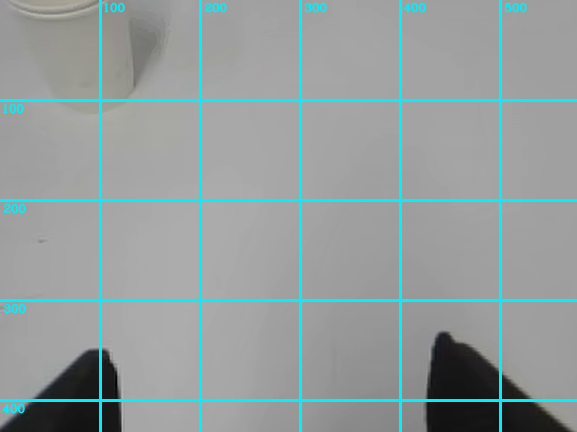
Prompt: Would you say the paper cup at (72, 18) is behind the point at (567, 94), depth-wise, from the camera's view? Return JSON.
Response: {"answer": false}

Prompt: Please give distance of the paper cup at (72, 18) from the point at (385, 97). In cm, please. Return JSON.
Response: {"answer_cm": 19.9}

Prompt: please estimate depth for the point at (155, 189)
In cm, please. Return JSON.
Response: {"answer_cm": 42.2}

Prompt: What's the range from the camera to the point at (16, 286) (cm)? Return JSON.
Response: {"answer_cm": 38.0}

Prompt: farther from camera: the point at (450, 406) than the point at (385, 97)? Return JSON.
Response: {"answer": false}

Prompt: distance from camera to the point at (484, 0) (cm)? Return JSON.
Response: {"answer_cm": 53.3}

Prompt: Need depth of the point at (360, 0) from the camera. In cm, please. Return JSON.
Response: {"answer_cm": 53.1}

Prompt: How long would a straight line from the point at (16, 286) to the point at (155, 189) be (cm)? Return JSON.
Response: {"answer_cm": 9.4}

